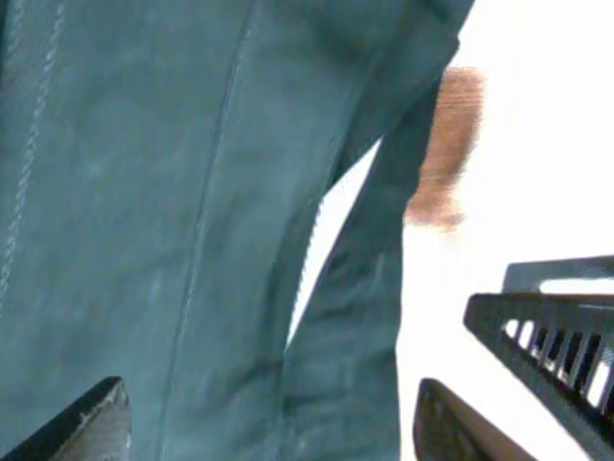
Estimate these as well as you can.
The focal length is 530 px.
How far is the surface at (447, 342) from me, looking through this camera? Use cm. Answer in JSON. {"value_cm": 27.1}
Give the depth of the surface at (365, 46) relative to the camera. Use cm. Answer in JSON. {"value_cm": 19.7}
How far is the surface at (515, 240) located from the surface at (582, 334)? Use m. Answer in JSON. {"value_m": 0.105}
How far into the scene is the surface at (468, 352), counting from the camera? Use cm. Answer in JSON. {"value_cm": 28.1}
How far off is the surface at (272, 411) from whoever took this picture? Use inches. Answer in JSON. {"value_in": 9.4}
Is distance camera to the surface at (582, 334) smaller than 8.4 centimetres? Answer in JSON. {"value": false}
